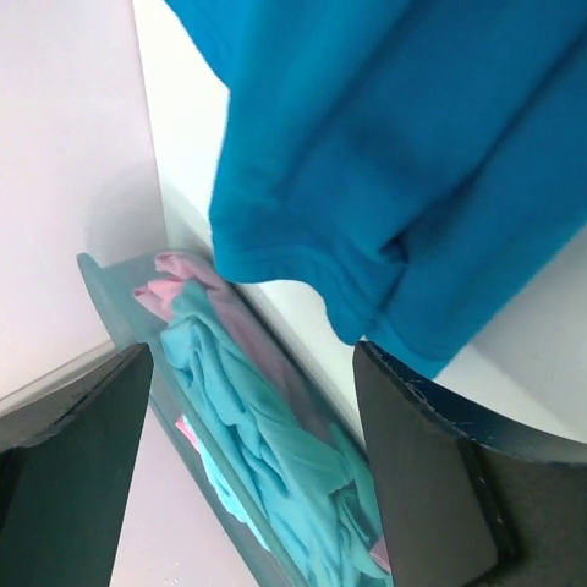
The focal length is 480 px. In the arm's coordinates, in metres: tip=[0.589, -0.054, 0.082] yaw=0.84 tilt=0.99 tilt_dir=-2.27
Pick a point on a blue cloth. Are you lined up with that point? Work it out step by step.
Blue cloth: at (418, 147)
Where the gripper would land, going straight down: (369, 285)
Gap right in the image: about -0.001 m
Gap up in the image: about 0.055 m
Image right, in the arm's axes = (cos(yaw), sin(yaw)) = (cos(0.84), sin(0.84)) = (0.667, 0.745)
Image up, in the arm's axes = (-sin(yaw), cos(yaw)) = (-0.745, 0.667)
Move = gap right * image right + gap up * image up = -0.001 * (0.667, 0.745) + 0.055 * (-0.745, 0.667) = (-0.042, 0.036) m
Goal = tip + move = (0.589, -0.054) + (-0.042, 0.036) = (0.547, -0.018) m
Length of the move = sqrt((-0.042)^2 + 0.036^2) = 0.055 m
Lined up (within 0.02 m)? 0.055 >= 0.02, so no
